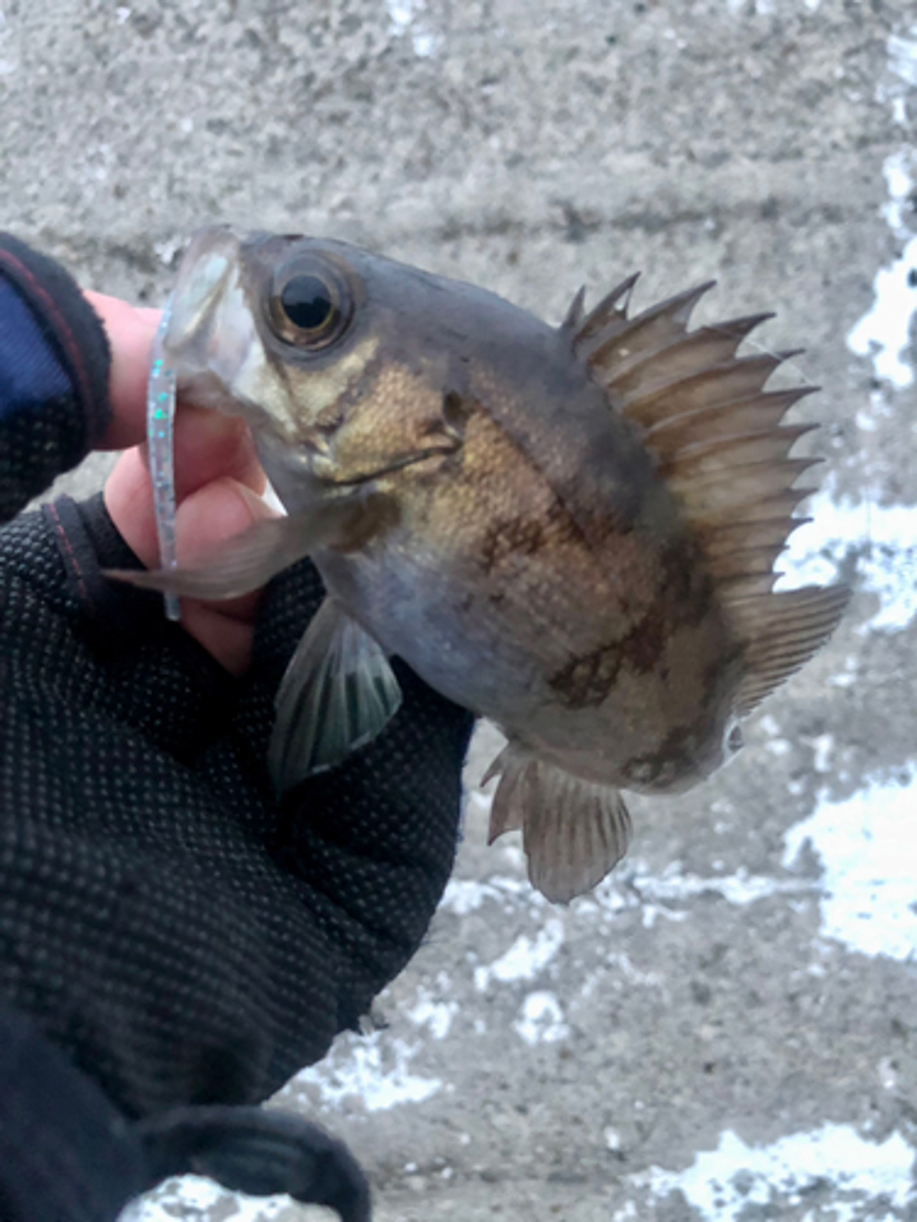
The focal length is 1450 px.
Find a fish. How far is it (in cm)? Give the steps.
Pixel: (507, 524)
Edges: (179, 270), (751, 709)
Apparent span = √((751 - 179)² + (709 - 270)²) = 721 px
Physical span ≈ 11.0 cm
Distance from the camera = focal length · physical span / apparent span = 1450 · 11.0 / 721 = 22.1 cm
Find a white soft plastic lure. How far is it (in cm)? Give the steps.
Pixel: (162, 453)
Edges: (167, 301), (172, 619)
Apparent span = √((172 - 167)² + (619 - 301)²) = 318 px
Physical span ≈ 5.0 cm
Distance from the camera = focal length · physical span / apparent span = 1450 · 5.0 / 318 = 22.8 cm
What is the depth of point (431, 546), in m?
0.22
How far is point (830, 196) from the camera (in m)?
0.32
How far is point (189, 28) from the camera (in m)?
0.32
